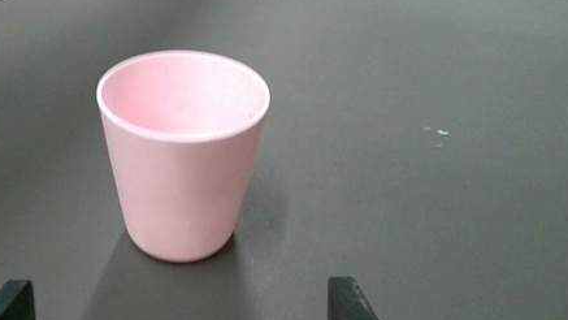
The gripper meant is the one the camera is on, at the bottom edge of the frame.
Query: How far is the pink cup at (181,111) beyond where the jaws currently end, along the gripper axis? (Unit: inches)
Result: Roughly 4 in.
